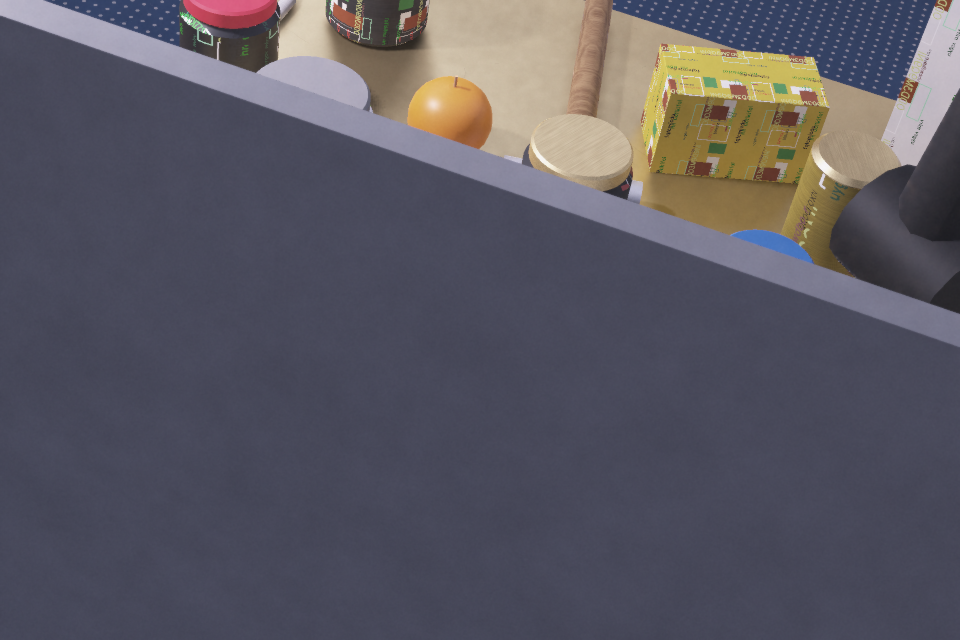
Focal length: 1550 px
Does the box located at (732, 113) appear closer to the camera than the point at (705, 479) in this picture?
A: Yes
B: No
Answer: B: No
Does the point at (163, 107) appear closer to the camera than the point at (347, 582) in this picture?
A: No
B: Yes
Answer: B: Yes
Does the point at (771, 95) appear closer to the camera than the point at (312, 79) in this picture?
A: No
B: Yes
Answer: A: No
